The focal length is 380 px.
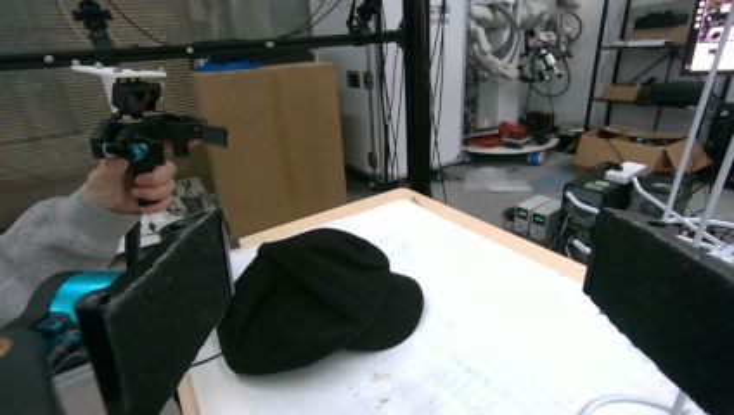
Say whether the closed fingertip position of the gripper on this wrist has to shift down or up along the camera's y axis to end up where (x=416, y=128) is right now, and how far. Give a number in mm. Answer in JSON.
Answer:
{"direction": "up", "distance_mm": 286}

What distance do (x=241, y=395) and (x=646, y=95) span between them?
382.7 centimetres

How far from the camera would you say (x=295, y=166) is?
232.8 cm

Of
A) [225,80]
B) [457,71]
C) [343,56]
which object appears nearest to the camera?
[225,80]

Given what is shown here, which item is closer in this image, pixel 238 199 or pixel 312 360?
pixel 312 360

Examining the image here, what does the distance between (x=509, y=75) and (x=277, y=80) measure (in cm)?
224.5

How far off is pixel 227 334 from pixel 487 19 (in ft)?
11.41

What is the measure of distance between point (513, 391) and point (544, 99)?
4153 mm

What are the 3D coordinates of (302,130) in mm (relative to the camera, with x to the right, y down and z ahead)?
(-390, -463, 2281)

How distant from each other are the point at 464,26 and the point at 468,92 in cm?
70.6

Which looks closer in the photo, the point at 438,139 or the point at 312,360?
the point at 312,360

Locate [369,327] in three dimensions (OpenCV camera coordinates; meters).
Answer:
(0.004, 0.144, 0.449)

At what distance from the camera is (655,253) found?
7.1 centimetres

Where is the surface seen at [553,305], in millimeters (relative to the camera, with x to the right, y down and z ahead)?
(249, 132, 501)

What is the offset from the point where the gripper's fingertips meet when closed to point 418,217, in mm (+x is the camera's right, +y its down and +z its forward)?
(97, 14, 664)

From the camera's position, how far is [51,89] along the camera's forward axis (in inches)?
91.88

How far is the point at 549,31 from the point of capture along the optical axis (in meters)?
3.42

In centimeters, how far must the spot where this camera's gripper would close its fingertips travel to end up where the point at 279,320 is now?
33.8

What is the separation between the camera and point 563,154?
359.0 cm

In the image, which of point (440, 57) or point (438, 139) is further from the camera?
point (438, 139)

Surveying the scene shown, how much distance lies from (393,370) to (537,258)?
32.3cm

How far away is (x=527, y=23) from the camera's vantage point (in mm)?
3371

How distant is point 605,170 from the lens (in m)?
1.93

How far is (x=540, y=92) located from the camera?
3933mm

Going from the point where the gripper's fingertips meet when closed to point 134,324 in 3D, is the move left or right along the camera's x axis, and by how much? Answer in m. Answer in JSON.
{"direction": "left", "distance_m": 0.046}

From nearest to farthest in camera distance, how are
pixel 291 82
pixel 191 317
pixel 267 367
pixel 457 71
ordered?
pixel 191 317 → pixel 267 367 → pixel 291 82 → pixel 457 71

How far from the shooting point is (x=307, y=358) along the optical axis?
39.9 centimetres
